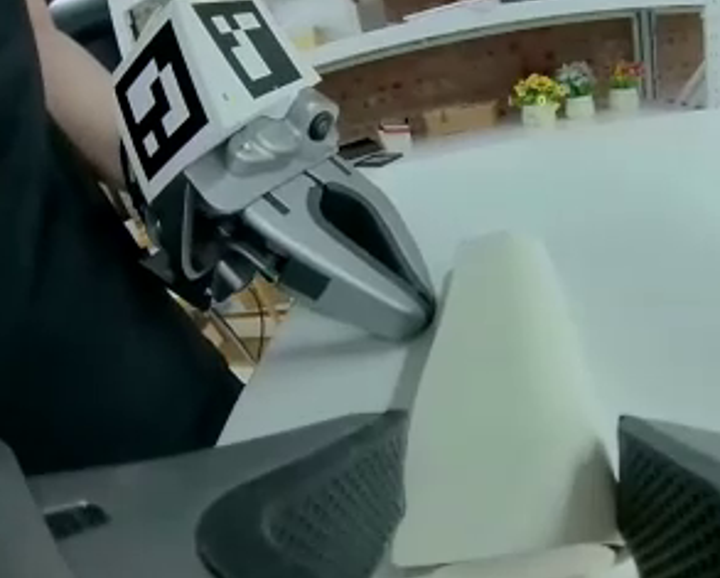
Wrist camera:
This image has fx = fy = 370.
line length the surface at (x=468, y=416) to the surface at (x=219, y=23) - 19 centimeters.
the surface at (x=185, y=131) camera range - 15 centimeters.
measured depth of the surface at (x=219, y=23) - 15 centimeters.
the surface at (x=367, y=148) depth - 154 centimeters.
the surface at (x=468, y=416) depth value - 10 centimeters.
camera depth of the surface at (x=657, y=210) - 22 centimeters.
